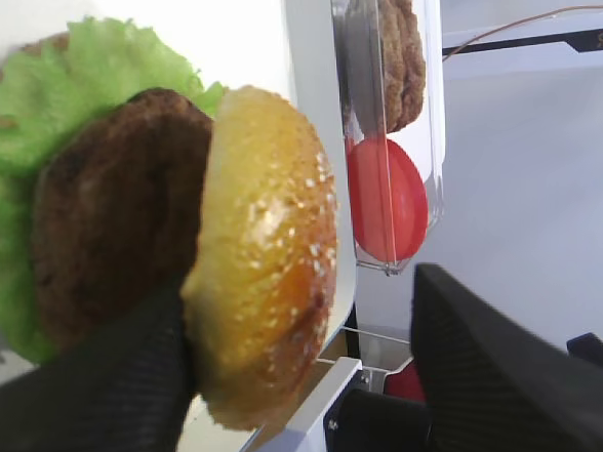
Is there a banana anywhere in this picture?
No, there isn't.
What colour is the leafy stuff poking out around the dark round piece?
The leafy stuff is light green.
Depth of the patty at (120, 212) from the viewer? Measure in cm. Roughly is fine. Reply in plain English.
The distance between the lens and the patty at (120, 212) is 13 centimetres.
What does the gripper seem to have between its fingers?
It seems to be holding a shiny golden-brown piece that looks like a bun top.
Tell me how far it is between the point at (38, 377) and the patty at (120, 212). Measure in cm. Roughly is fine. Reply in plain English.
The 3D distance between the point at (38, 377) and the patty at (120, 212) comes to 7 centimetres.
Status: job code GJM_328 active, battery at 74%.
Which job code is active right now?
The active job code is GJM_328.
